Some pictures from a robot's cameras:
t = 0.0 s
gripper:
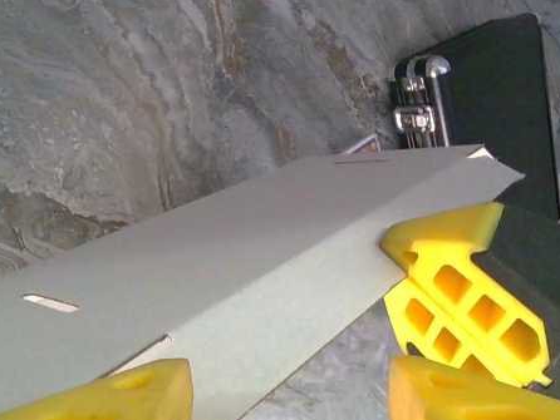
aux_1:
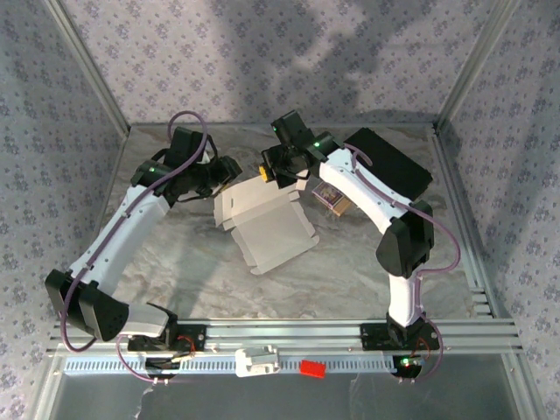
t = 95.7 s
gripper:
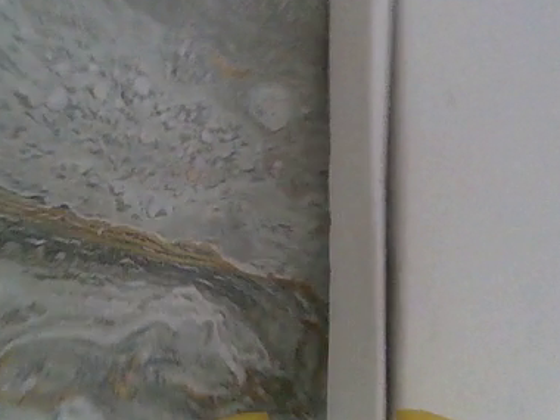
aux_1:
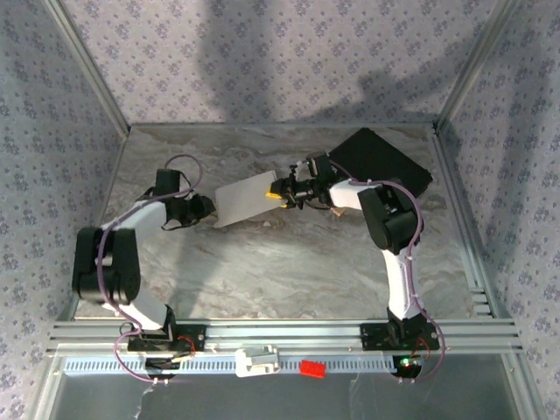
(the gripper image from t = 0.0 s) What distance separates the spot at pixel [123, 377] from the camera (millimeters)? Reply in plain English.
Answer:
Along the camera's viewing axis, the spot at pixel [123, 377] is 82 mm out.
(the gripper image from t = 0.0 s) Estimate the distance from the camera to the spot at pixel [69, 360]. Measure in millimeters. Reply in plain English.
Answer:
From where the picture was taken, the spot at pixel [69, 360] is about 120 mm away.
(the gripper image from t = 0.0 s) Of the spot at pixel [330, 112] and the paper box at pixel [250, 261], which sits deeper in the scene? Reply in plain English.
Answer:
In terms of distance to the camera, between the spot at pixel [330, 112] and the paper box at pixel [250, 261] the larger belongs to the spot at pixel [330, 112].
